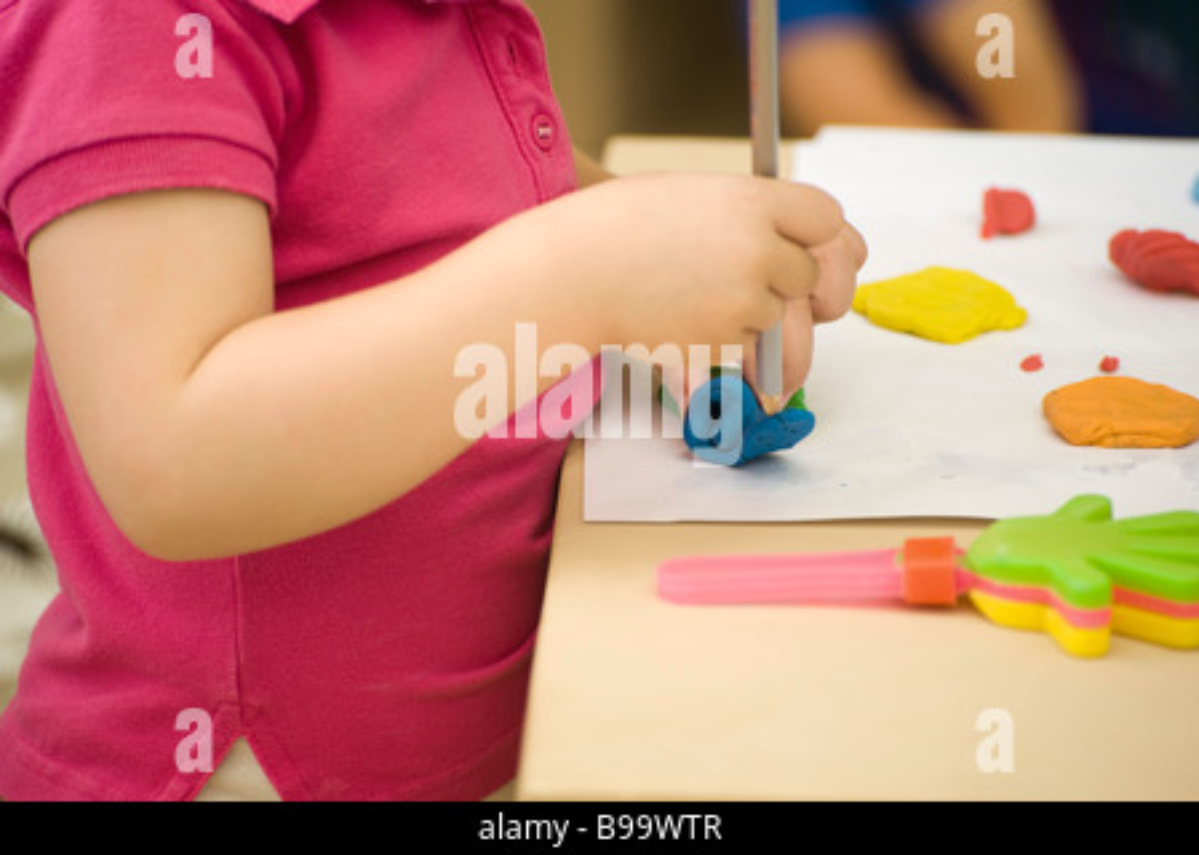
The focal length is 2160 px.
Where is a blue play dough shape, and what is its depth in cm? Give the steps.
Location: (741, 423)
Endpoints: (687, 418), (810, 431)
Apparent span = √((810 − 687)² + (431 − 418)²) = 124 px
Physical span ≈ 3.7 cm
Depth = focal length × physical span / apparent span = 2160 × 3.7 / 124 = 64.5 cm
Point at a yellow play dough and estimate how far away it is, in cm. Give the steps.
Location: (941, 305)
Endpoints: (855, 300), (1026, 313)
Apparent span = √((1026 − 855)² + (313 − 300)²) = 171 px
Physical span ≈ 5.9 cm
Depth = focal length × physical span / apparent span = 2160 × 5.9 / 171 = 74.5 cm
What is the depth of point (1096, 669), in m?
0.543
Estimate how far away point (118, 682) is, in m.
0.667
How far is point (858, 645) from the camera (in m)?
0.551
